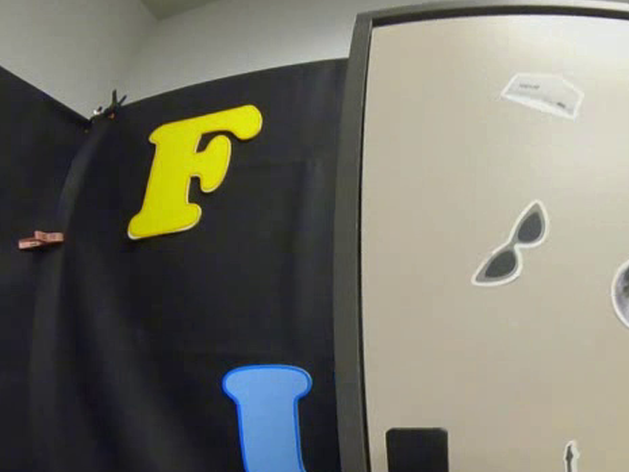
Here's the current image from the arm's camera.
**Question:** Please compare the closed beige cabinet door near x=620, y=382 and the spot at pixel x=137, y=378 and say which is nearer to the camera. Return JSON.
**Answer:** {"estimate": "closed beige cabinet door near x=620, y=382"}

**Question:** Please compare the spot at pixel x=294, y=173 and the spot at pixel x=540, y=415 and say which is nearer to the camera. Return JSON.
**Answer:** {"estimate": "spot at pixel x=540, y=415"}

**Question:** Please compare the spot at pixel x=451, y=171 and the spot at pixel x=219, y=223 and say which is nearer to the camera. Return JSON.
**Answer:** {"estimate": "spot at pixel x=451, y=171"}

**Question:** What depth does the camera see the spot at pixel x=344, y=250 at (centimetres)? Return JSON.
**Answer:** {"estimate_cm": 23.2}

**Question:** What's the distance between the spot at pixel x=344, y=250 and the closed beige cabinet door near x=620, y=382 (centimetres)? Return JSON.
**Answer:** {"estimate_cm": 16.0}

